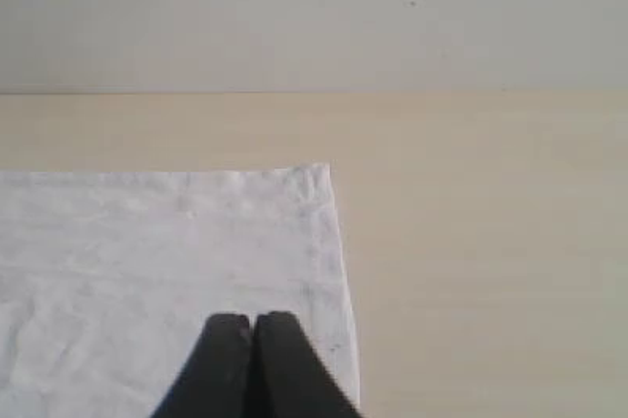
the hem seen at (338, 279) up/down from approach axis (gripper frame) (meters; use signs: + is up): -0.149
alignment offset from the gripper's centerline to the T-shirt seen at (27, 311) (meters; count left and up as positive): [0.119, -0.157]
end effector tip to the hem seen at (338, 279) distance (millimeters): 333
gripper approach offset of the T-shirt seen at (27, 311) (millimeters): 273
